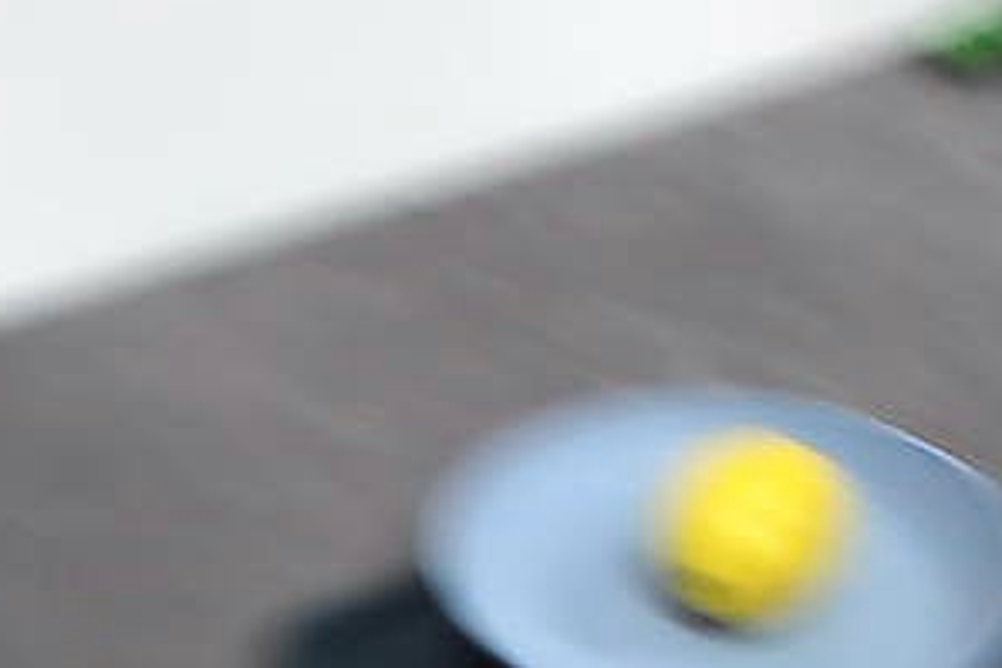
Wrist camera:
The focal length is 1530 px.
the lemon @ (757, 511) physical width - 64 millimetres.
the lemon @ (757, 511) depth value - 511 millimetres.
